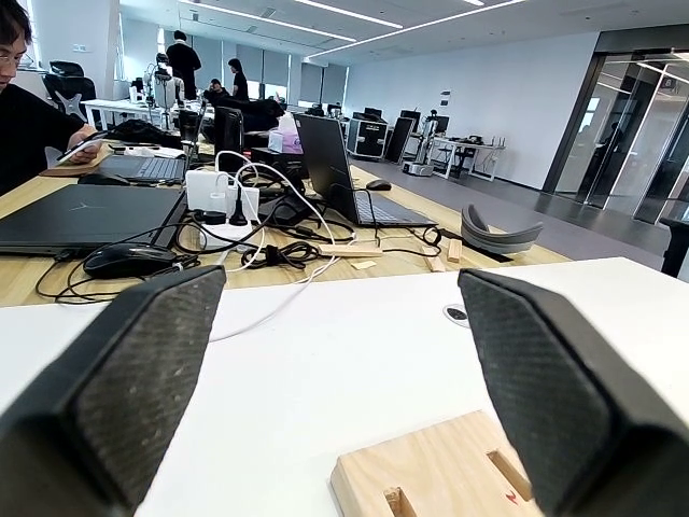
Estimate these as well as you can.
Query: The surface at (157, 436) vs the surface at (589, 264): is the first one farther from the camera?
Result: No
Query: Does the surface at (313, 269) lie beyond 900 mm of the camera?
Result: No
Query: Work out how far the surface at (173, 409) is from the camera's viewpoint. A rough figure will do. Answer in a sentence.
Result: The camera is 72 mm from the surface at (173, 409).
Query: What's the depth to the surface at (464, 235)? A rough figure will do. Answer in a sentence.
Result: It's 793 mm away.
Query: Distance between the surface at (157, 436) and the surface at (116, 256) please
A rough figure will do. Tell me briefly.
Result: Around 455 mm.
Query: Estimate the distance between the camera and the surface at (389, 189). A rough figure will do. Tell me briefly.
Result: 1291 mm, roughly.
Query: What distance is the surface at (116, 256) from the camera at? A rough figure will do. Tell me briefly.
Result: 435 mm or so.
